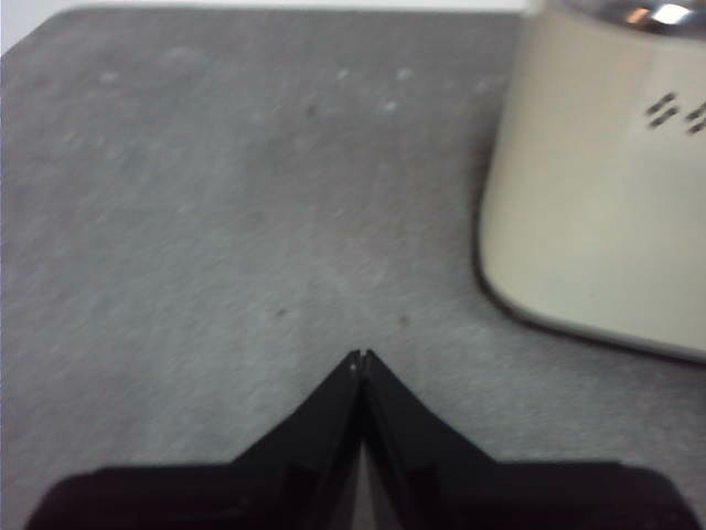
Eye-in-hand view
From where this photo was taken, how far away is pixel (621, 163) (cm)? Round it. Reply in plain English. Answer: Pixel (621, 163) sits 20 centimeters from the camera.
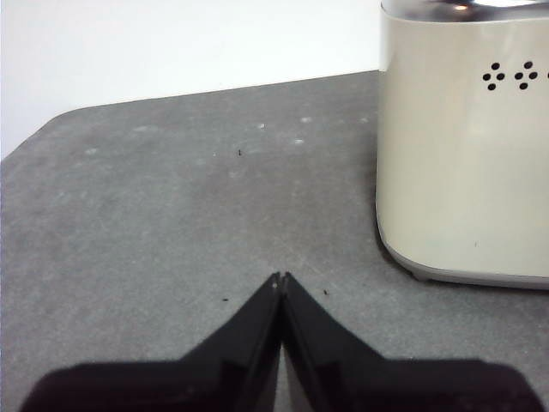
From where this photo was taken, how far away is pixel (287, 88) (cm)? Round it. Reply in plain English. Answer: Pixel (287, 88) sits 66 centimeters from the camera.
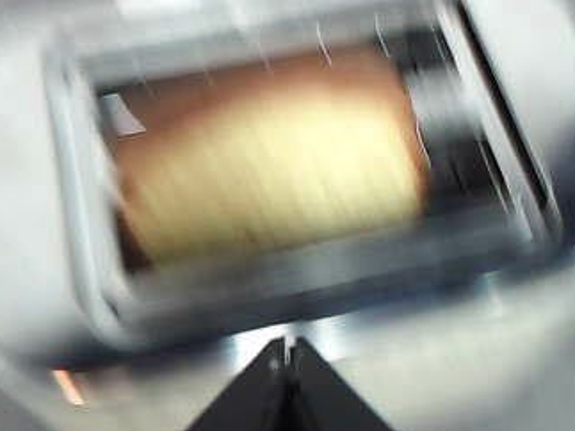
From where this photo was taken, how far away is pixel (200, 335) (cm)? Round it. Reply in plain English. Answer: Pixel (200, 335) sits 26 centimeters from the camera.
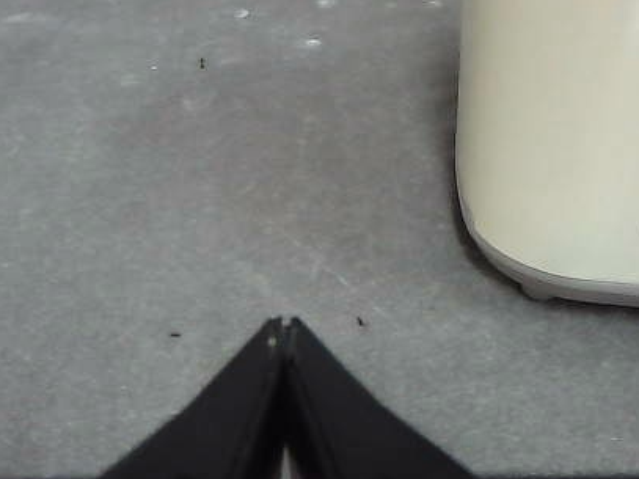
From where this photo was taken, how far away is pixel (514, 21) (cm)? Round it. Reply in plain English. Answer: Pixel (514, 21) sits 21 centimeters from the camera.
